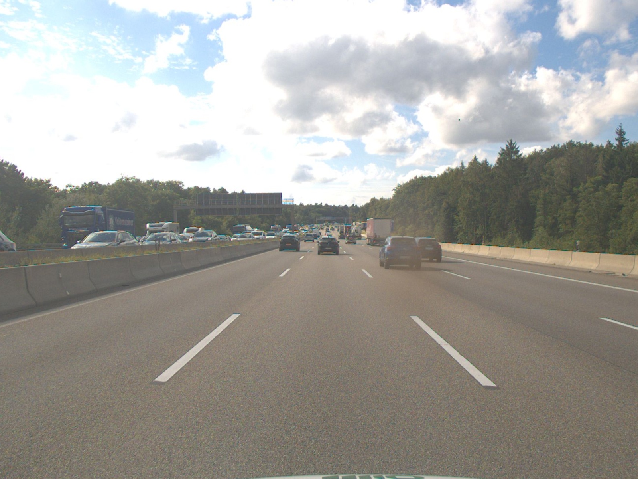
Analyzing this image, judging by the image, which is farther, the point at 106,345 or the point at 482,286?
the point at 482,286

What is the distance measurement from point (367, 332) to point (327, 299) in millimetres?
5636

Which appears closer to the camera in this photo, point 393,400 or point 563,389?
point 393,400

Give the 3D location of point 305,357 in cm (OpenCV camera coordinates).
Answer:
(-17, 145, 829)

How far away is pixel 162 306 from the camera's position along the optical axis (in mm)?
14082

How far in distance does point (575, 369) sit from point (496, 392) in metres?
1.76

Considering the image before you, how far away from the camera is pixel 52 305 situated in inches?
556

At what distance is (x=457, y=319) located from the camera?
1218cm

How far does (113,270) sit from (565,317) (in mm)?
12553

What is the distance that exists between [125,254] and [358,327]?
13.3 m

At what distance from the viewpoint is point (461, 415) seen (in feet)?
18.4

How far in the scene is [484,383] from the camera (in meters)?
6.79

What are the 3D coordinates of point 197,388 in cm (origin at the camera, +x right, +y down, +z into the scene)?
(-123, 144, 655)

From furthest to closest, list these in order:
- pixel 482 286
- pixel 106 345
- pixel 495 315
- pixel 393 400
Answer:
pixel 482 286, pixel 495 315, pixel 106 345, pixel 393 400

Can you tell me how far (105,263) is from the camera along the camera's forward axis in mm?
18276

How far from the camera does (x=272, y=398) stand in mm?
6190

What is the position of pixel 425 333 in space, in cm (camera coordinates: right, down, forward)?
(172, 144, 1031)

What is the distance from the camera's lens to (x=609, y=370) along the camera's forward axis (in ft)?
24.3

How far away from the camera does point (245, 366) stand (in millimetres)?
7650

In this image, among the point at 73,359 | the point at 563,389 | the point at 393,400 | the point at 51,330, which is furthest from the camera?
the point at 51,330

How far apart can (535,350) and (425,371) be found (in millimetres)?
2259

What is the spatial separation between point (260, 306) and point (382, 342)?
522cm

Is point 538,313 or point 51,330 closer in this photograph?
point 51,330
